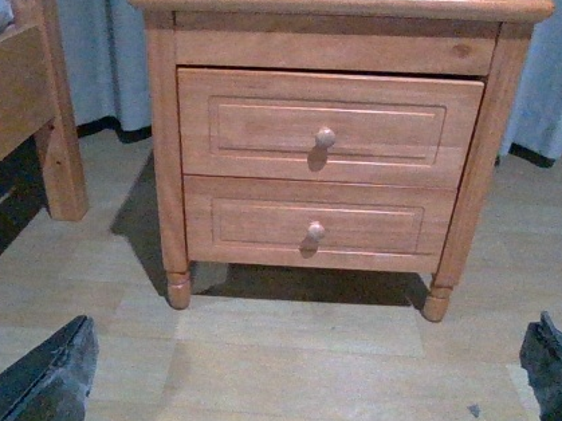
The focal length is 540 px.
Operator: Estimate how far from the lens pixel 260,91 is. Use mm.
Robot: 648 millimetres.
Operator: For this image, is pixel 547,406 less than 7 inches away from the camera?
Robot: Yes.
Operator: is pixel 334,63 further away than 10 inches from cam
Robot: Yes.
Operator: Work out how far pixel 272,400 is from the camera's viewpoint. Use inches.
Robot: 27.1 inches.
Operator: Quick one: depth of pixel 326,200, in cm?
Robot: 71.8 centimetres.
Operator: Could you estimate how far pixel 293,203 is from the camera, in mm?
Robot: 722 millimetres.
